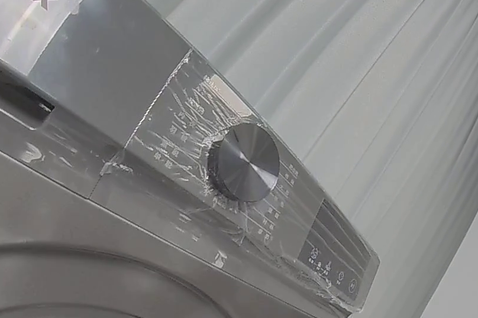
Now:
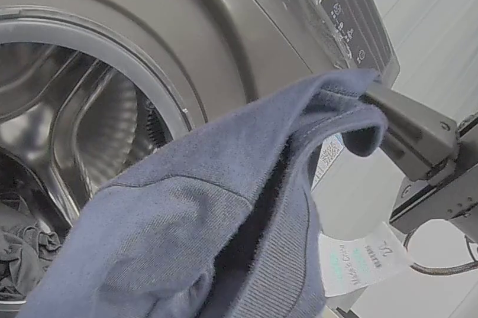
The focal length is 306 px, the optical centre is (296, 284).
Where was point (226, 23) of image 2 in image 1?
[215, 302]
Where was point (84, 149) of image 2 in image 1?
out of view
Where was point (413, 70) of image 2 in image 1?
[400, 188]
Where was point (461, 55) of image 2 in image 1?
[444, 162]
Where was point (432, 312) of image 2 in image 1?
out of view
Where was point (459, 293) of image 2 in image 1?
out of view
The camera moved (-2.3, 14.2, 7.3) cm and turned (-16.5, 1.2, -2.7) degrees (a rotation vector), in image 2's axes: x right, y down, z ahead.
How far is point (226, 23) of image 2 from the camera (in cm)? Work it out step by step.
In image 1: (215, 302)
Lens distortion: too large to triangulate
Estimated depth ≈ 19.6 cm
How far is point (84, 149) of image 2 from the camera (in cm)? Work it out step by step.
In image 1: out of view, so can't triangulate
Estimated depth ≈ 42.9 cm
